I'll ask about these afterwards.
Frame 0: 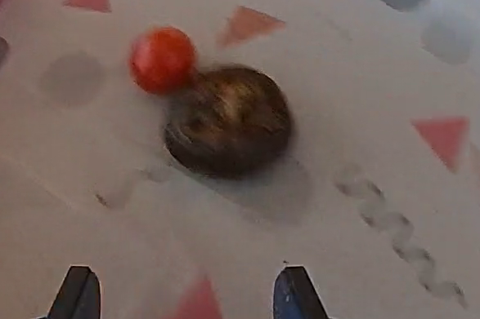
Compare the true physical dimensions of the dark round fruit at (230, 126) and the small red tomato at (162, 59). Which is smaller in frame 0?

the small red tomato

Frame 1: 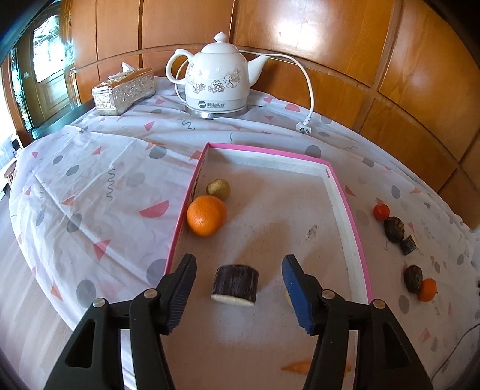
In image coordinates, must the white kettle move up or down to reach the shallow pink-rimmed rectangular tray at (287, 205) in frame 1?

down

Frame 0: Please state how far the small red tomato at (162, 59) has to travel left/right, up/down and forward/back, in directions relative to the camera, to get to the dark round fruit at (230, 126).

2.5 cm to the right / 2.8 cm down / 2.1 cm back

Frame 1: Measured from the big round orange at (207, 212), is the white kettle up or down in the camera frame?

up

